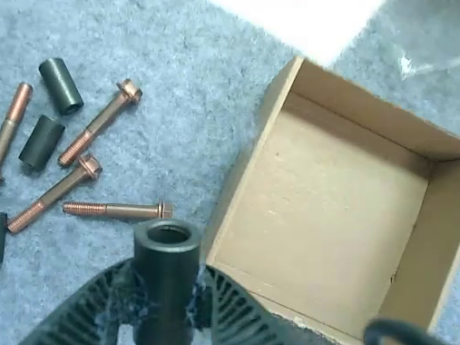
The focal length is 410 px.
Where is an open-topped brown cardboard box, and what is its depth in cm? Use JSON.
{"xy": [338, 219], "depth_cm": 30.7}
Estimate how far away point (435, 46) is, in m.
0.320
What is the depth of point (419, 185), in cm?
31.5
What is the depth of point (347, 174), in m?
0.309
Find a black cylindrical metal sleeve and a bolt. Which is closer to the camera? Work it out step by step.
Black cylindrical metal sleeve: pixel (165, 263), depth ≈ 10.7 cm
Bolt: pixel (129, 93), depth ≈ 27.9 cm
Compare the depths: 10.7 < 27.9
Answer: black cylindrical metal sleeve
